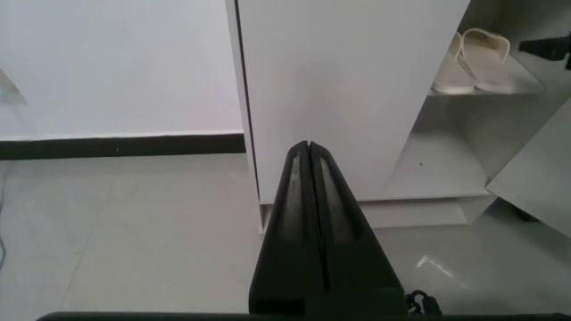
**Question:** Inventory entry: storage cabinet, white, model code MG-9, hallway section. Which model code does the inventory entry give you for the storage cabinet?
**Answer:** The storage cabinet's model code is MG-9.

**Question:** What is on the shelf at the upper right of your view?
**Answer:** A pair of light-coloured slippers

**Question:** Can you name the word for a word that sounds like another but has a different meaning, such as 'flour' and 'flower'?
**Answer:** A homophone

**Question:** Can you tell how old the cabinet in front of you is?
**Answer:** No, I can't tell its age.

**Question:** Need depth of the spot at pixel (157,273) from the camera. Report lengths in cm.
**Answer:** 57.2 cm

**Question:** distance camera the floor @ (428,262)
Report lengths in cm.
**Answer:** 59.8 cm

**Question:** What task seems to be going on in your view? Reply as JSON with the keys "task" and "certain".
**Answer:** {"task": "handling footwear or a door at an open cabinet", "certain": false}

